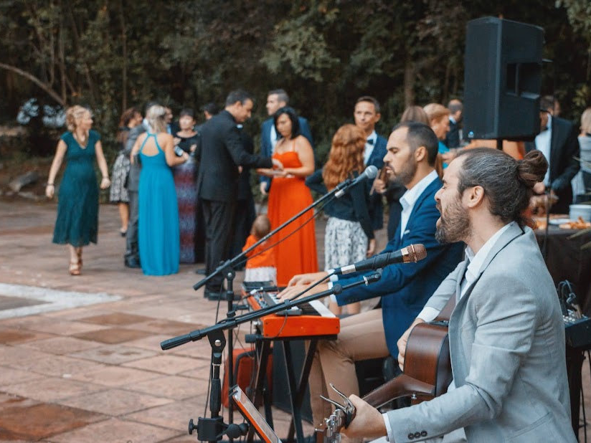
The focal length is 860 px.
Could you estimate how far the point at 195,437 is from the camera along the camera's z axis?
4.71 m

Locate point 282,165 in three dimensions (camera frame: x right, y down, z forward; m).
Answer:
(-0.12, -0.53, 8.26)

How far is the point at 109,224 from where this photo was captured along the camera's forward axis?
49.9 ft

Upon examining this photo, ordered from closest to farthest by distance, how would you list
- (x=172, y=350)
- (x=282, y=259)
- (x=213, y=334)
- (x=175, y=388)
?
(x=213, y=334) < (x=175, y=388) < (x=172, y=350) < (x=282, y=259)

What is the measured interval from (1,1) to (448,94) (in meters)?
10.4

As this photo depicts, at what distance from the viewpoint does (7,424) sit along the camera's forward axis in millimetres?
4807

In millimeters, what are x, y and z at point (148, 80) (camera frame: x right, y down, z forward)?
(-3425, -3291, 20162)

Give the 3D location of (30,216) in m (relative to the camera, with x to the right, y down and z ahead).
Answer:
(-5.05, -0.10, 16.45)

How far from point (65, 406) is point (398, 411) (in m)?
3.20

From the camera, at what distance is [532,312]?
245 cm

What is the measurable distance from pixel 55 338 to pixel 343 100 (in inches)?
461

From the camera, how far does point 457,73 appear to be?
16.0m

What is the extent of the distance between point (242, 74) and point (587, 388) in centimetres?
1302

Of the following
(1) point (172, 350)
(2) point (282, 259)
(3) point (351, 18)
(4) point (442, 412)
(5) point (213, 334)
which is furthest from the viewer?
(3) point (351, 18)

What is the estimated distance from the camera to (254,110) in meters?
18.3

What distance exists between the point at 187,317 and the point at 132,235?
3157mm

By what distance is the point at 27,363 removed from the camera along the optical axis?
609cm

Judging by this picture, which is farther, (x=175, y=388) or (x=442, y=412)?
(x=175, y=388)

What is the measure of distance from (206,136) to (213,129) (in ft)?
0.35

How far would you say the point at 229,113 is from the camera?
28.6 feet

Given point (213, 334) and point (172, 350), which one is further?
point (172, 350)

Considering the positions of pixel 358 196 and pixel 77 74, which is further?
pixel 77 74

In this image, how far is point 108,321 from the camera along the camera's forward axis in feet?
24.7
